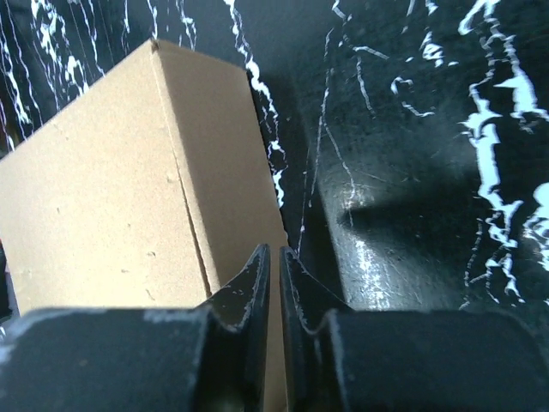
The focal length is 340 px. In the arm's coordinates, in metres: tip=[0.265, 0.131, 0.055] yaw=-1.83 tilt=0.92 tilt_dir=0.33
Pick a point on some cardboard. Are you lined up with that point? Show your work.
Cardboard: pixel (140, 197)
Going straight down, the gripper lands at: (320, 235)
Offset right in the picture ≈ -0.062 m
Offset up in the picture ≈ 0.024 m
Picture right, in the arm's axes = (cos(yaw), sin(yaw)) = (cos(-1.83), sin(-1.83)) = (-0.256, -0.967)
Picture up, in the arm's axes = (-sin(yaw), cos(yaw)) = (0.967, -0.256)
Move = offset right × picture right + offset up × picture up = -0.062 × (-0.256, -0.967) + 0.024 × (0.967, -0.256) = (0.039, 0.054) m
Goal = tip + move = (0.265, 0.131) + (0.039, 0.054) = (0.304, 0.185) m
Distance to move = √(0.039² + 0.054²) = 0.067 m
Lined up (within 0.02 m)? 0.067 ≥ 0.02, so no
